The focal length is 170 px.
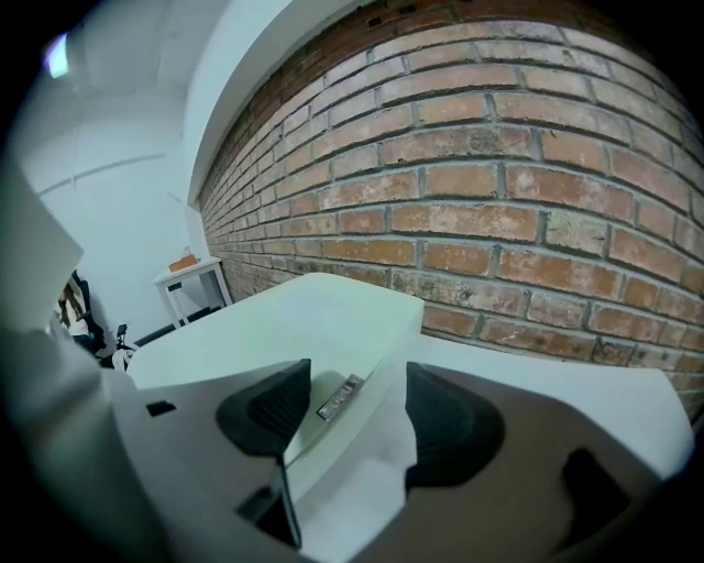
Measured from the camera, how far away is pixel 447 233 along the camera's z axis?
9.48 inches

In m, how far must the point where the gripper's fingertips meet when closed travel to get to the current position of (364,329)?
0.040

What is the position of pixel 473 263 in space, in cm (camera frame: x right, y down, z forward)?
(18.8, -3.0, 23.0)

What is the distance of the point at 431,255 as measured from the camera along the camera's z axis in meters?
0.268

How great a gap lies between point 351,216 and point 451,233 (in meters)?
0.198

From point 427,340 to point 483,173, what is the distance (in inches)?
10.24

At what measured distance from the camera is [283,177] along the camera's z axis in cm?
42.2

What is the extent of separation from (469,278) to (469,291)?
23 millimetres

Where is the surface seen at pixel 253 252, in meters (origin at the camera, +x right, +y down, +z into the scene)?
(-0.481, -0.141, 0.712)

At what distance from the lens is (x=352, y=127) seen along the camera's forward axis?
25.9 cm

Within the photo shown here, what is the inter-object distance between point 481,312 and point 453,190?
0.675ft

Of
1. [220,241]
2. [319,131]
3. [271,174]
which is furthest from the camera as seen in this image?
[220,241]

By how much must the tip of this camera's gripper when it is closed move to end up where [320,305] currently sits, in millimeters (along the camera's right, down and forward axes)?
(-30, -28, 69)

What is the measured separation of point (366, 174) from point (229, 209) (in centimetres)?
91.5

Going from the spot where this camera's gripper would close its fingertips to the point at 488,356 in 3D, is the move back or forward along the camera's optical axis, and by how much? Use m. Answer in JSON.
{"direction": "forward", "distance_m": 0.070}

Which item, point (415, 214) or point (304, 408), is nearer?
point (304, 408)

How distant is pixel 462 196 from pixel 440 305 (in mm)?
188

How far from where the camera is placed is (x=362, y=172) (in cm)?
28.6

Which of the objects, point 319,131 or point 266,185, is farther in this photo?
point 266,185

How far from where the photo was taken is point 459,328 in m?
0.275

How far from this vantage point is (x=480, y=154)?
16.9 centimetres

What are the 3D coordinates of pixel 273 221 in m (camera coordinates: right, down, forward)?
(-0.282, -0.209, 0.523)

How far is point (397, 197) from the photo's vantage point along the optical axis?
267mm

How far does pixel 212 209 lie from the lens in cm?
104.2

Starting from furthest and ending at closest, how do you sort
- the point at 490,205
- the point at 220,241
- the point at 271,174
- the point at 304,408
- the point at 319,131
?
the point at 220,241
the point at 271,174
the point at 319,131
the point at 490,205
the point at 304,408

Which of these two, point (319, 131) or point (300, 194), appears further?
point (300, 194)

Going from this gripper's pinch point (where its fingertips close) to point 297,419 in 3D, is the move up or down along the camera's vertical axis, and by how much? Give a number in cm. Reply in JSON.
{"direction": "down", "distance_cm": 2.4}
